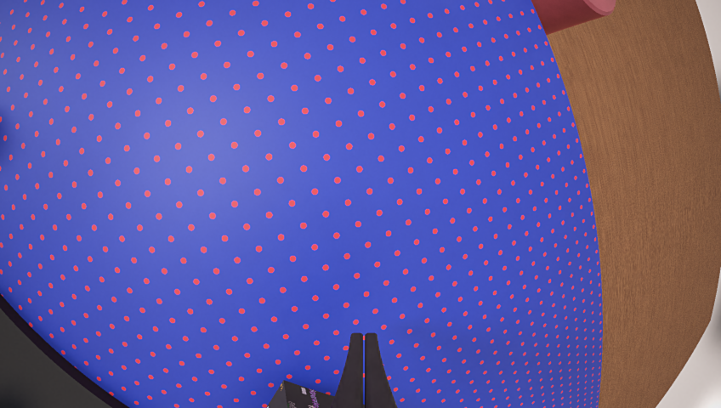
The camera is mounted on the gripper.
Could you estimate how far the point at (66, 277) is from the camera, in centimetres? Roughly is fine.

~14 centimetres

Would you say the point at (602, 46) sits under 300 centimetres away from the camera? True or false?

true

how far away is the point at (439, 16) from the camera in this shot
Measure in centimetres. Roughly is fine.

~18 centimetres

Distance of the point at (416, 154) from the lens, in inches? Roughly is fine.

~7 inches

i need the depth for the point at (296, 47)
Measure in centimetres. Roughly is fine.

~16 centimetres

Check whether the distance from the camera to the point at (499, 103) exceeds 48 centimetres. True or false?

false

